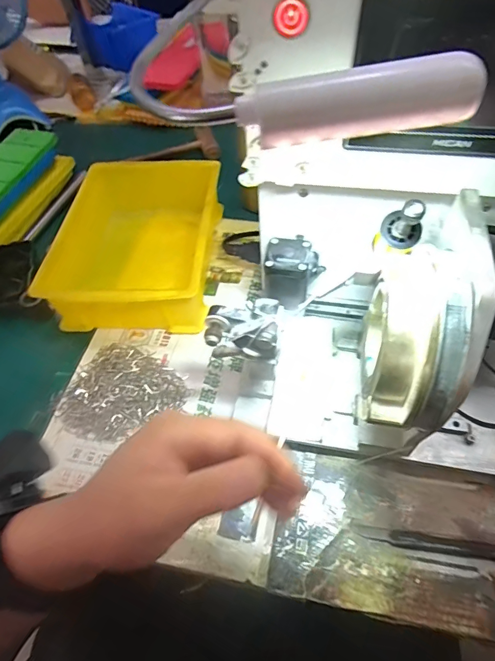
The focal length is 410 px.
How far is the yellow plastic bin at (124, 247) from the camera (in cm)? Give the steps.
Opposite edges: (30, 283), (205, 283)
Real span ≈ 22.3 cm
Span in the image = 205 - 30 = 175 px
Distance = focal length · real span / span in the image = 410 · 22.3 / 175 = 52.2 cm
